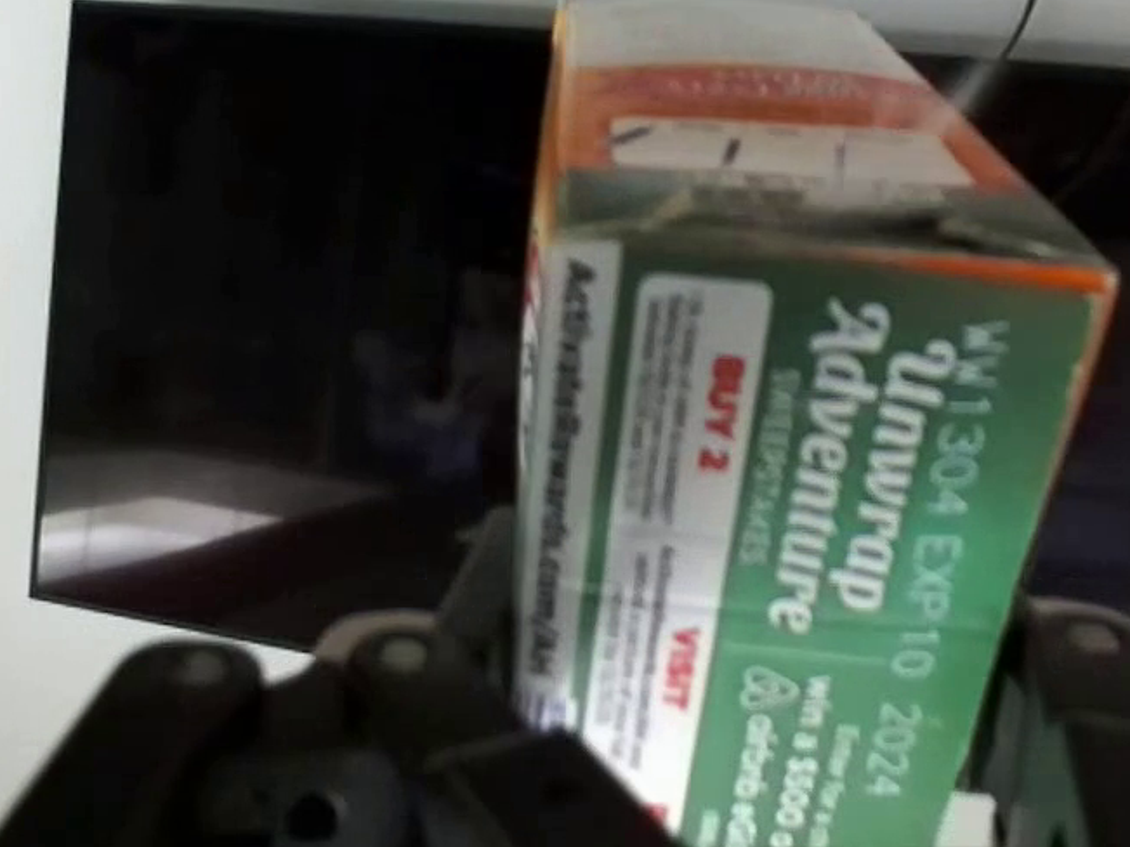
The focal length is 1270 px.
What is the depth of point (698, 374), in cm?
11.3
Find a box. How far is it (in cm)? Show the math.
Location: (821, 299)
Endpoints: (523, 407), (1057, 460)
Size in pixels = sqrt((1057 - 523)^2 + (460 - 407)^2) = 537 px
Real size ≈ 4.9 cm
Depth = focal length * real size / size in pixels = 1270 * 4.9 / 537 = 11.6 cm
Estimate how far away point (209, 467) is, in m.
1.483
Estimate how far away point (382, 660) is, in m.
0.121
